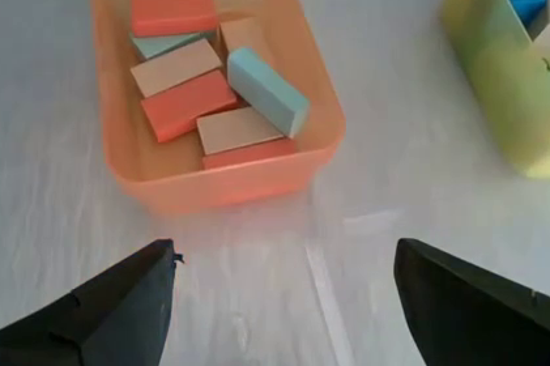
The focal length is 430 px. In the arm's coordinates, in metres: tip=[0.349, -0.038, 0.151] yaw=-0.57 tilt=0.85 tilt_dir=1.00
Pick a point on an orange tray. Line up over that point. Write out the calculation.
Orange tray: at (216, 72)
Spot straight below the gripper: (258, 347)
Offset right in the image ≈ -0.028 m
Offset up in the image ≈ 0.177 m
Image right, in the arm's axes = (cos(yaw), sin(yaw)) = (cos(-0.57), sin(-0.57)) = (0.842, -0.540)
Image up, in the arm's axes = (-sin(yaw), cos(yaw)) = (0.540, 0.842)
Move = offset right · image right + offset up · image up = -0.028 · (0.842, -0.540) + 0.177 · (0.540, 0.842) = (0.072, 0.164) m
Target = tip + move = (0.349, -0.038) + (0.072, 0.164) = (0.421, 0.126) m
Distance to move = √(0.072² + 0.164²) = 0.179 m
Lined up before the move (within 0.02 m)? 0.179 ≥ 0.02, so no
